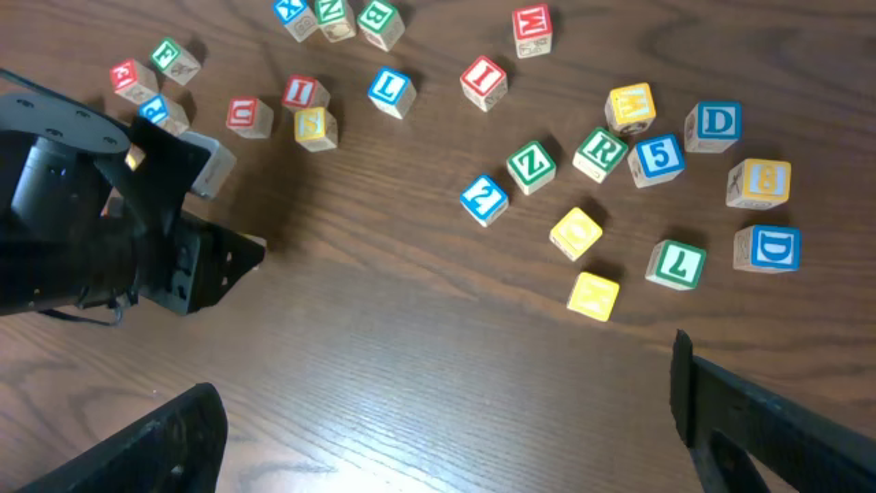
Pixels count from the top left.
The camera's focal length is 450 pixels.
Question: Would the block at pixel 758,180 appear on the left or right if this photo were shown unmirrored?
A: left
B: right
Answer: B

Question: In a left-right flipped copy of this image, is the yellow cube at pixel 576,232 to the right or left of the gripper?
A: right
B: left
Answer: B

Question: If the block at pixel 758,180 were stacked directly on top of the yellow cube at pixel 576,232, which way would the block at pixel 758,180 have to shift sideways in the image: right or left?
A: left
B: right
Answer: A

